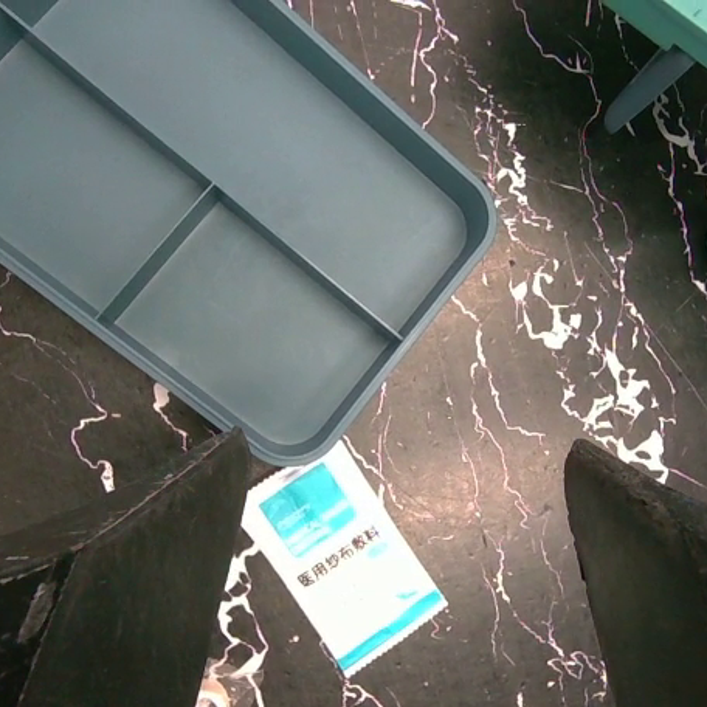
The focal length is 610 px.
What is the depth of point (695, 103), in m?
0.327
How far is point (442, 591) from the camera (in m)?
0.303
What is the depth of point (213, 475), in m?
0.126
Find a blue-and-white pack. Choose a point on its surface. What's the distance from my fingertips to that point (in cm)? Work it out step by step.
Where the fingertips would meet: pixel (403, 453), depth ≈ 14.9 cm
Blue-and-white pack: pixel (317, 518), depth ≈ 28.5 cm
Forward = object depth - fingertip depth = 28.5 - 14.9 = 13.6 cm
Right of the fingertips ≈ -4.2 cm
Down from the fingertips ≈ 4.8 cm
Total distance = √(forward² + right² + down²) = √(13.6² + (-4.2)² + 4.8²) = 15.0 cm
